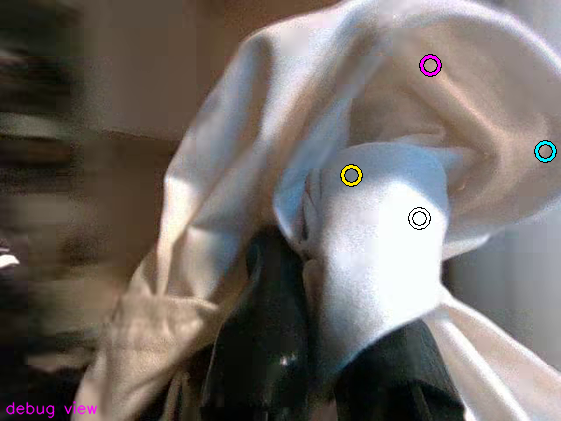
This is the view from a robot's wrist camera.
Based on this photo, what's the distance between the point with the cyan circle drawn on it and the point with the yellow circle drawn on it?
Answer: around 4.0 cm
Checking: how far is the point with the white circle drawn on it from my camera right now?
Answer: around 6.4 cm
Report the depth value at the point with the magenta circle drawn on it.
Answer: around 7.1 cm
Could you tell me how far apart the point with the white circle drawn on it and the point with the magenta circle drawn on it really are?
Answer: around 3.2 cm
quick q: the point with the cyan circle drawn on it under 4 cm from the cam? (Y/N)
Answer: N
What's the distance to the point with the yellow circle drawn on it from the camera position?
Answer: around 6.8 cm
